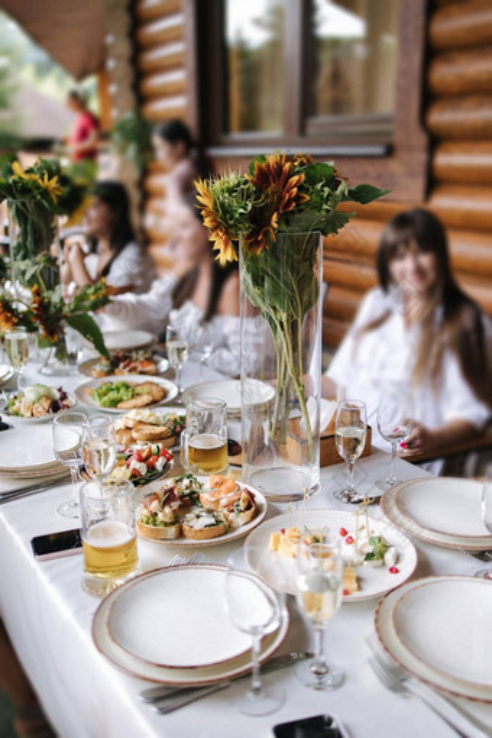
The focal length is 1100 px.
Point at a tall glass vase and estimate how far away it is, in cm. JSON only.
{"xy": [281, 365], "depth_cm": 193.2}
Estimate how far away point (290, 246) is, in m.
1.846
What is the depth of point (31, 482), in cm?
202.0
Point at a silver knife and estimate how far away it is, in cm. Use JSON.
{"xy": [180, 690], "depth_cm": 142.1}
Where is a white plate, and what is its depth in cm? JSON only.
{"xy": [174, 673], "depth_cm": 142.8}
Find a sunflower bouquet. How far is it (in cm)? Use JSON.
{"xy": [280, 255], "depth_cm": 185.0}
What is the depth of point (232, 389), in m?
2.509
